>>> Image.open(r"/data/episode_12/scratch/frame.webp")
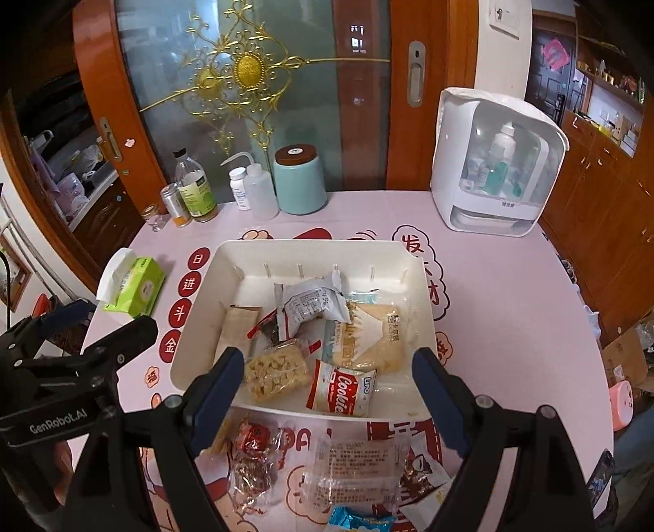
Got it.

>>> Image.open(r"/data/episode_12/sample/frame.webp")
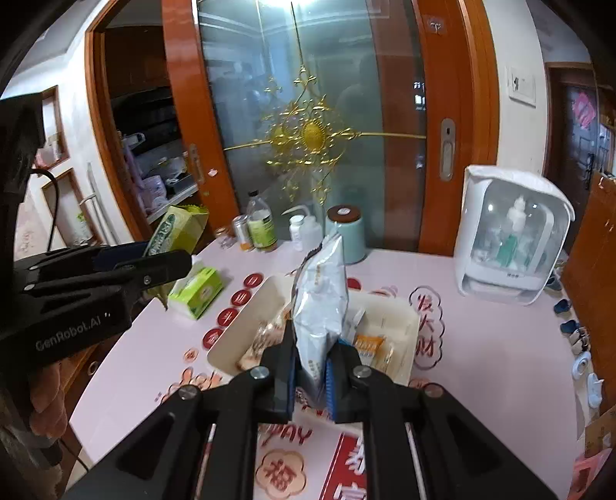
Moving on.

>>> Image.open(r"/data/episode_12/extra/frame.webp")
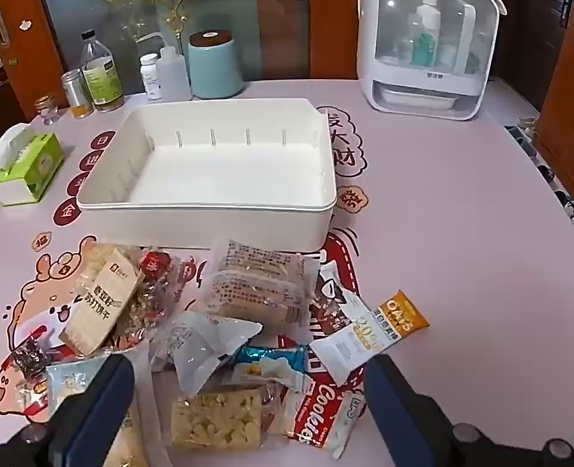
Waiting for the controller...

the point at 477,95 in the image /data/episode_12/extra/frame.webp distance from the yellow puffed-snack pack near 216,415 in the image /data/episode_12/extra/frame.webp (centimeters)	72.2
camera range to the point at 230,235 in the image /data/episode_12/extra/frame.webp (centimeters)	42.7
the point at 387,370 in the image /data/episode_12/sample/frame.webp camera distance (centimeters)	34.7
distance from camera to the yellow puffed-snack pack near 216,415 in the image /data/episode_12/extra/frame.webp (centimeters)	29.2
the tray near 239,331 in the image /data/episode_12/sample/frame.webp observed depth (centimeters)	42.7
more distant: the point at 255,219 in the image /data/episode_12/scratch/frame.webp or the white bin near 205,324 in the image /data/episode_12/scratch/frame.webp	point at 255,219 in the image /data/episode_12/scratch/frame.webp
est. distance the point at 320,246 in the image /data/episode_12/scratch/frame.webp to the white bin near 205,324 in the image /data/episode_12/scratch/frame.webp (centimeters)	20.9
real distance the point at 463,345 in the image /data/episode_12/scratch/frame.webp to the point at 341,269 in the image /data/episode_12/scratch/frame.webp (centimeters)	23.4
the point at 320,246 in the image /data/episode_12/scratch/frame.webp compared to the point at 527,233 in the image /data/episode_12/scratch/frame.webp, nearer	point at 320,246 in the image /data/episode_12/scratch/frame.webp
